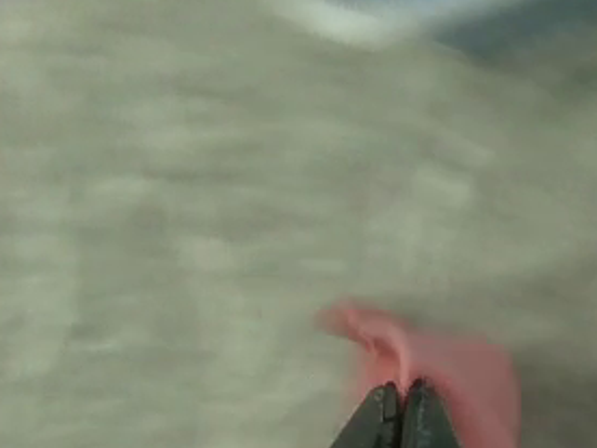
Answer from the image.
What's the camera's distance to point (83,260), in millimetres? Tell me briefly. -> About 575 millimetres.
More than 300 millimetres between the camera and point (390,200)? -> yes
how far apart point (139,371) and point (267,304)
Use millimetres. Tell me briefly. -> Approximately 93 millimetres.
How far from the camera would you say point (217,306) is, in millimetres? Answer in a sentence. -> The camera is 501 millimetres from point (217,306).
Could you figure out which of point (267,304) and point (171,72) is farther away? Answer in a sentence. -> Point (171,72) is the farther one.
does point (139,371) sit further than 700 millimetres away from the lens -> no
